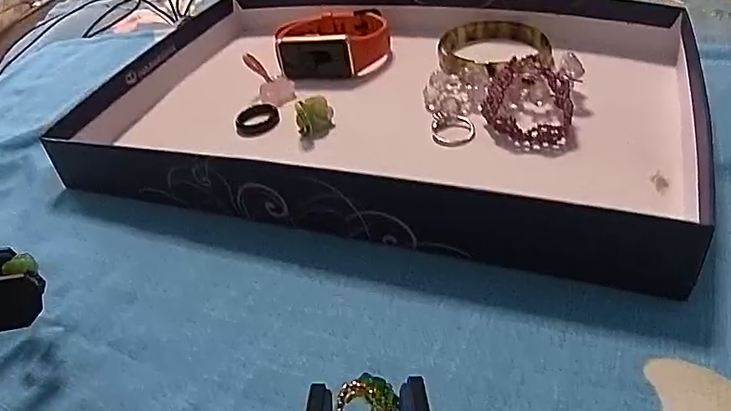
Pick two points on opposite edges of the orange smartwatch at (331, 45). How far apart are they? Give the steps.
True size ~ 6.2 cm
Opposite edges: (276, 51), (389, 40)
Size in the image = sqrt((389 - 276)**2 + (51 - 40)**2) = 114 px
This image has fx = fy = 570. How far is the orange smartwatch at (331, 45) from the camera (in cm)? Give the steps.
Distance from the camera = focal length * true size / size in the image = 570 * 6.2 / 114 = 31.0 cm
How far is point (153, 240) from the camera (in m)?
0.229
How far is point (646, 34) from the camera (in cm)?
26.7
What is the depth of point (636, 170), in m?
0.209
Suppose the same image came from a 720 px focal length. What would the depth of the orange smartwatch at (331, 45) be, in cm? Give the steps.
Distance from the camera = focal length * true size / size in the image = 720 * 6.2 / 114 = 39.2 cm
